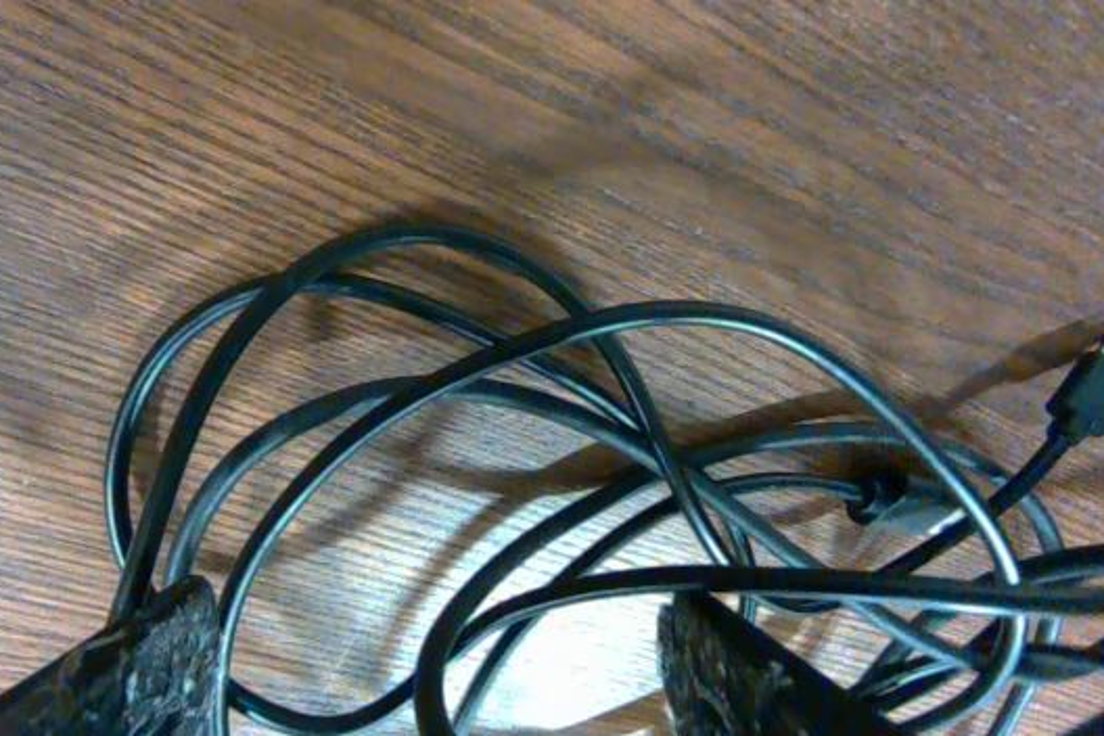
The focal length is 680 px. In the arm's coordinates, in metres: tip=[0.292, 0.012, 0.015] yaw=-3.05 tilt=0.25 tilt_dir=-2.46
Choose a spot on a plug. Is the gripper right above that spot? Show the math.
Plug: pixel (1084, 406)
Where the gripper would land: (416, 514)
Gap right in the picture: about 0.138 m
Gap up in the picture: about 0.014 m
Picture right, in the arm's axes = (cos(yaw), sin(yaw)) = (cos(-3.05), sin(-3.05)) = (-0.996, -0.091)
Picture up, in the arm's axes = (-sin(yaw), cos(yaw)) = (0.091, -0.996)
Move = gap right * picture right + gap up * picture up = 0.138 * (-0.996, -0.091) + 0.014 * (0.091, -0.996) = (-0.136, -0.027) m
Goal = tip + move = (0.292, 0.012) + (-0.136, -0.027) = (0.156, -0.015) m
Distance to move = sqrt((-0.136)^2 + (-0.027)^2) = 0.139 m
Lined up (within 0.02 m)? 0.139 >= 0.02, so no
